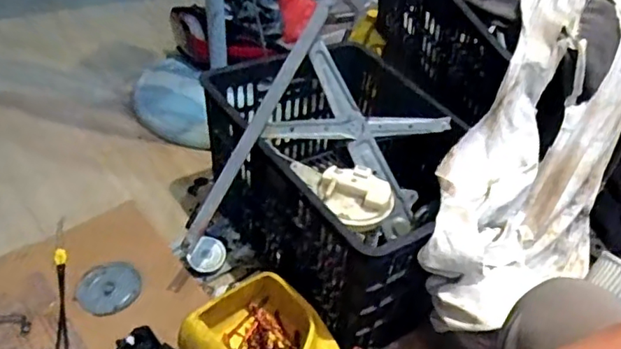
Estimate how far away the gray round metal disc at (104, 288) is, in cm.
91.2
